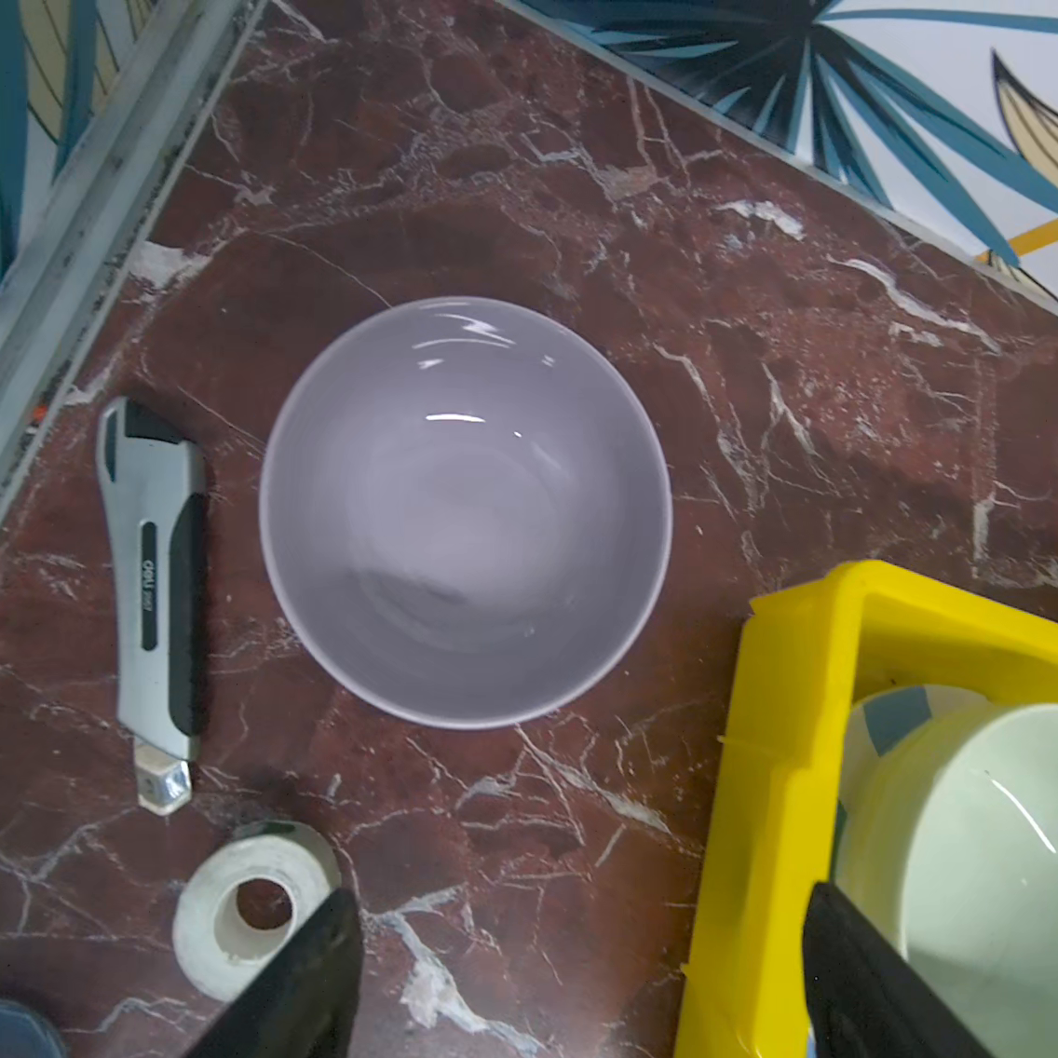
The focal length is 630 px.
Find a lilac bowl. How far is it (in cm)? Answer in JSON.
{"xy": [463, 513], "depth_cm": 30.1}
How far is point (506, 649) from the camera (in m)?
0.285
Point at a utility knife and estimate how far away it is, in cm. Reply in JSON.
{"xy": [153, 580], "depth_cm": 25.1}
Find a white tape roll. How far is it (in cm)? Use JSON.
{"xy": [250, 909], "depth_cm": 25.5}
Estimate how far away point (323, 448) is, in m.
0.247
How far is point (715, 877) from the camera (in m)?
0.287
